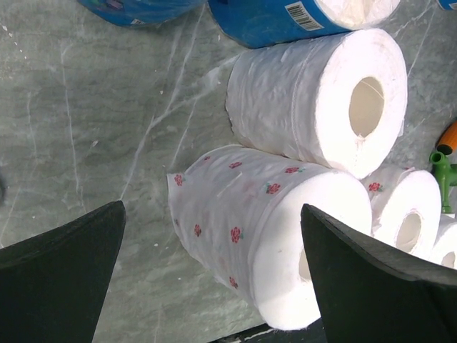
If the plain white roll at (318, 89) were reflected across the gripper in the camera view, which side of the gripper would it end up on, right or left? Left.
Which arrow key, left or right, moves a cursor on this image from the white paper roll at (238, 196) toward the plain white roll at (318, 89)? Right.
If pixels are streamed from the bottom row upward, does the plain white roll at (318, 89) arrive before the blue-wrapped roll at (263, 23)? Yes.
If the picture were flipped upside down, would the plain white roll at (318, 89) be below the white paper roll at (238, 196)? Yes.
